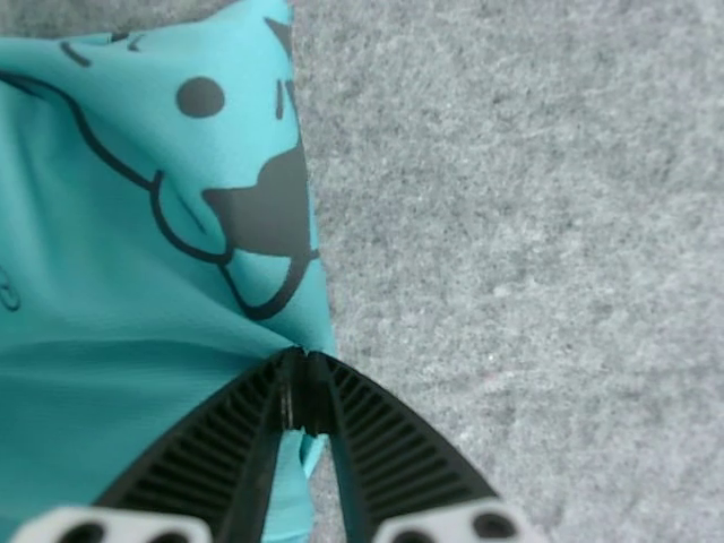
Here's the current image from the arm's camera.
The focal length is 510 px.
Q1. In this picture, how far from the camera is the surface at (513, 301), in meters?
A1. 0.14m

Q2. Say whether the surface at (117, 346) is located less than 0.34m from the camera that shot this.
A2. Yes

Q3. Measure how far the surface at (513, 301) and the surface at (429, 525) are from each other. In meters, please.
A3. 0.08m

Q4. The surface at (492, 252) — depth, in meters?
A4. 0.14m

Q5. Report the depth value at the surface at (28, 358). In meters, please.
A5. 0.14m

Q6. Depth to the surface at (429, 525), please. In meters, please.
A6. 0.07m

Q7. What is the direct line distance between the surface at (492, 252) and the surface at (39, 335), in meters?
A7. 0.12m

